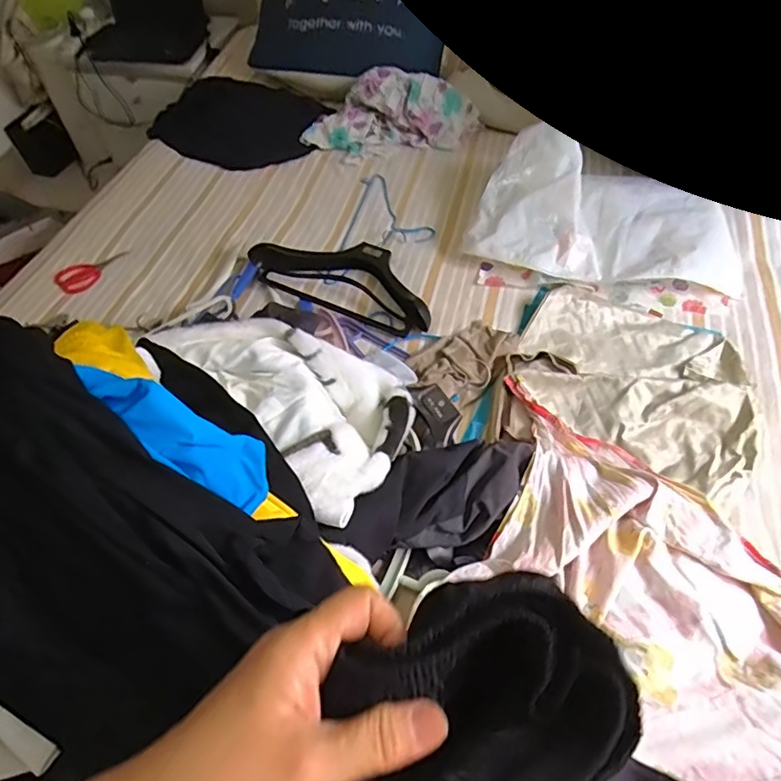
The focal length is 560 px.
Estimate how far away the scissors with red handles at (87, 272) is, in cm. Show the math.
Edge pixels: (56, 273), (127, 254)
Real size: about 16.6 cm
Size in the image = sqrt((127 - 56)^2 + (273 - 254)^2) = 73 px
Distance from the camera = focal length * real size / size in the image = 560 * 16.6 / 73 = 127.3 cm
